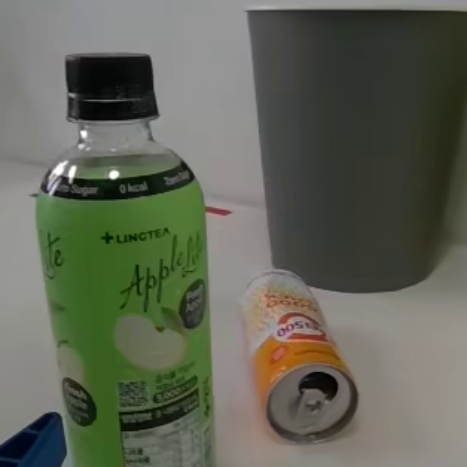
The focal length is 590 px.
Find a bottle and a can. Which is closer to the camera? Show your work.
Bottle: pixel (128, 313), depth ≈ 20.8 cm
Can: pixel (296, 375), depth ≈ 30.5 cm
Depths: 20.8 < 30.5
Answer: bottle
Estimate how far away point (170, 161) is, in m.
0.211
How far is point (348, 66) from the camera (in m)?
0.419
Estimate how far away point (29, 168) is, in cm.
87.8
